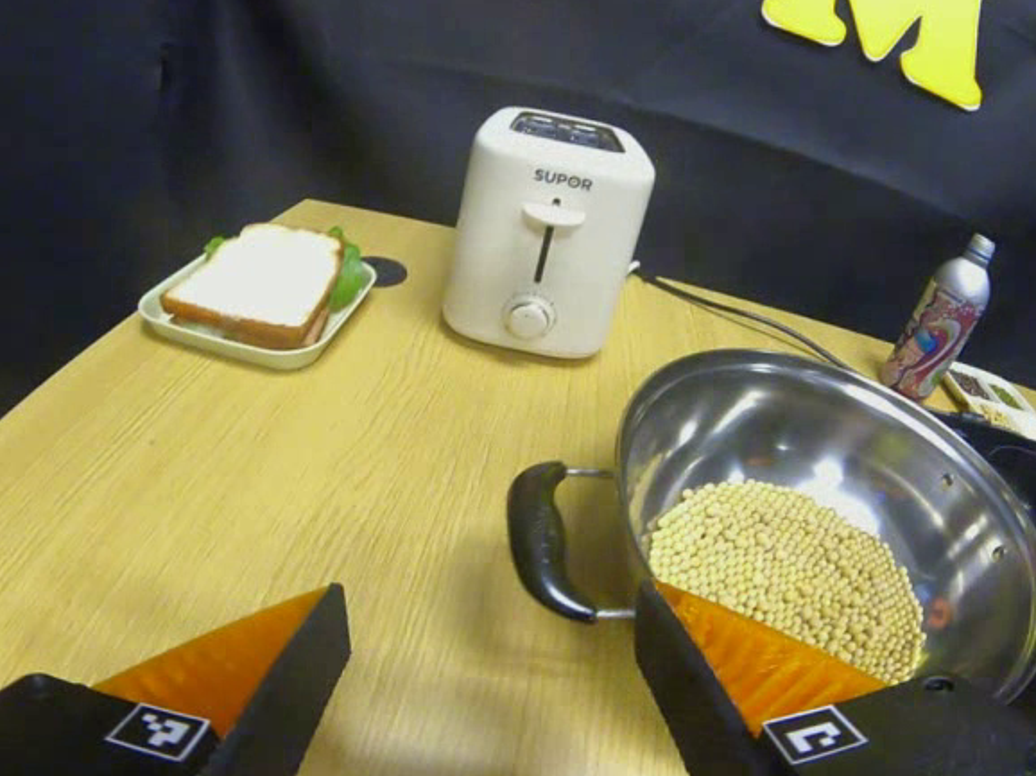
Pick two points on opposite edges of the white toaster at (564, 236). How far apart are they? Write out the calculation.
Real span ~ 11.1 cm
Endpoints: (458, 213), (633, 252)
Span in pixels = sqrt((633 - 458)**2 + (252 - 213)**2) = 179 px
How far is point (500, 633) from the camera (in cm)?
20.7
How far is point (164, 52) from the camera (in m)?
0.492
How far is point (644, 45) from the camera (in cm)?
53.0
